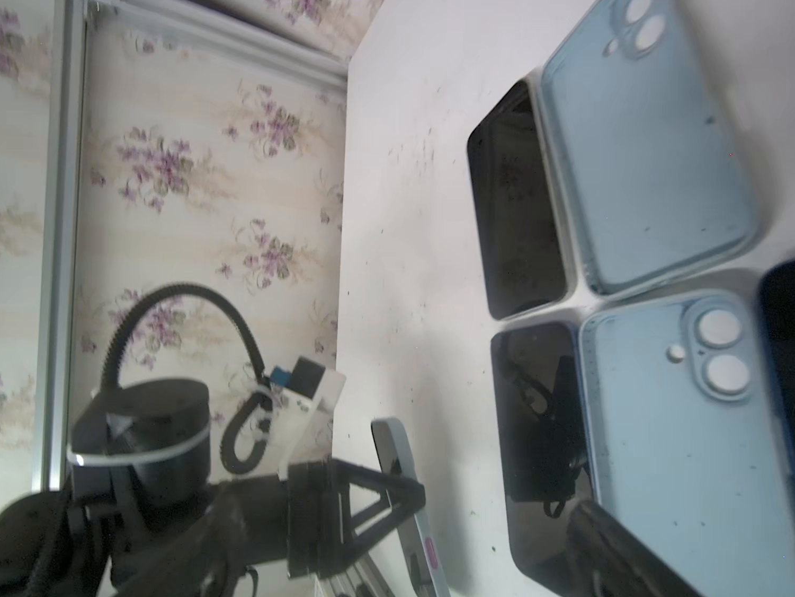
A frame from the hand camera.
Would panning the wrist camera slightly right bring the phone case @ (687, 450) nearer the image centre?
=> yes
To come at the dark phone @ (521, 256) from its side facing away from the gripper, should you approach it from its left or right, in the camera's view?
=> right
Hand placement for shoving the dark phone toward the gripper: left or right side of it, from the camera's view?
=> right
